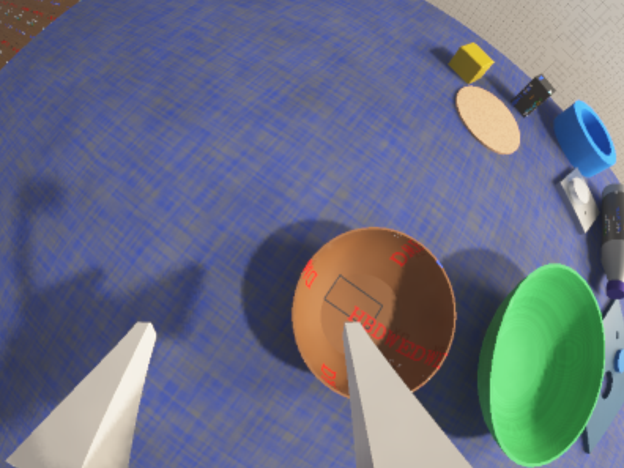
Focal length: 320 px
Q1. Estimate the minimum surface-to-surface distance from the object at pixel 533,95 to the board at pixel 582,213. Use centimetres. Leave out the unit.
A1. 9

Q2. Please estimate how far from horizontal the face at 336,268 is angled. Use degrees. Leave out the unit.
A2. 41

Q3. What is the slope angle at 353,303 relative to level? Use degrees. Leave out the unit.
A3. 0

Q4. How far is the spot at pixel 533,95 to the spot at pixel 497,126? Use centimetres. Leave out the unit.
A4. 8

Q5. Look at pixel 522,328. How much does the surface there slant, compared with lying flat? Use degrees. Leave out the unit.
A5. 6

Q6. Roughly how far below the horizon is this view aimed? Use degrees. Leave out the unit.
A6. 71

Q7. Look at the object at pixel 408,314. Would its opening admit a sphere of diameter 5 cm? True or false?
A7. true

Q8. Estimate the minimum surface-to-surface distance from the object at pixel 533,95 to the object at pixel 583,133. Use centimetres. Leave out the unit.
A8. 5

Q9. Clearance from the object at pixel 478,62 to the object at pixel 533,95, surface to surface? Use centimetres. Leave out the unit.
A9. 5

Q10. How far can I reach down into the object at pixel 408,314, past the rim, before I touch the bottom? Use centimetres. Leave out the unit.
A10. 4

